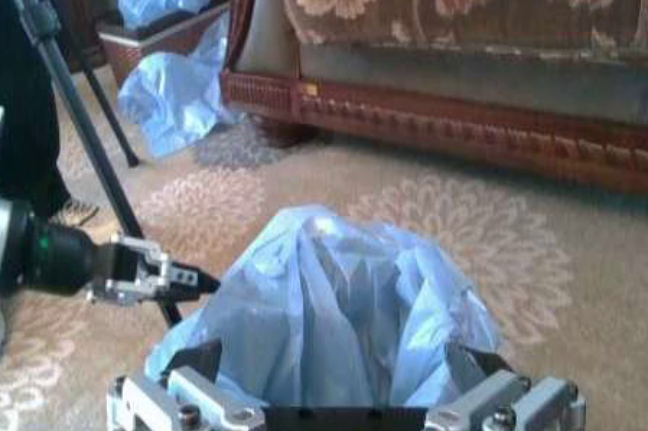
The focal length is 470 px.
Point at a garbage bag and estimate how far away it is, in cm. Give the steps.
Location: (172, 95)
Opposite edges: (169, 54), (211, 129)
Size in pixels = √((211 − 169)² + (129 − 54)²) = 86 px
True size ≈ 26.5 cm
Depth = focal length × true size ÷ size in pixels = 470 × 26.5 ÷ 86 = 144.8 cm
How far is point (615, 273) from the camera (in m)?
0.749
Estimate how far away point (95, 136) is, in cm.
58.9
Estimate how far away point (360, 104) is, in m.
1.010
